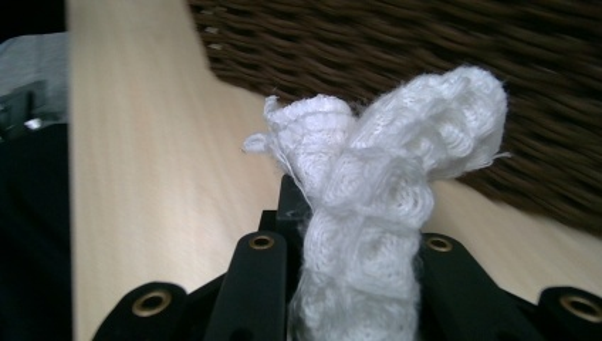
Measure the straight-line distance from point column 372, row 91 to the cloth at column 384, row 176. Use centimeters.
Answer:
9.5 centimeters.
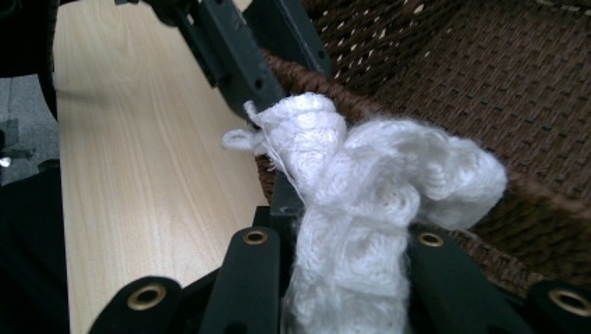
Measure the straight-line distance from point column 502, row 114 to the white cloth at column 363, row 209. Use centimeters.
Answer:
24.5 centimeters.
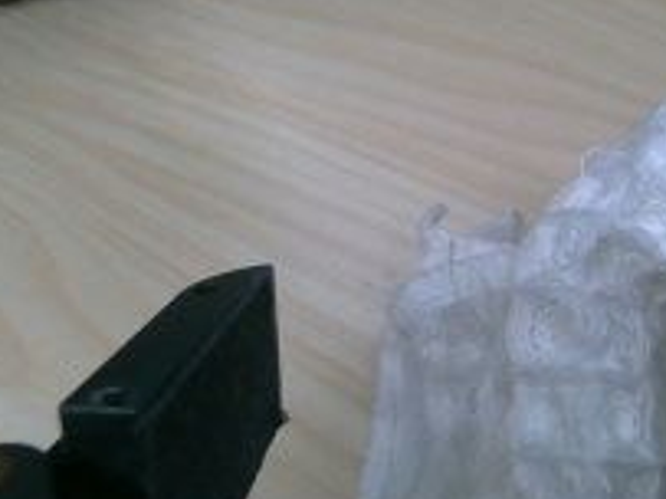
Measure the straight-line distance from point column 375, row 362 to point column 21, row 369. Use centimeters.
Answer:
7.2 centimeters.
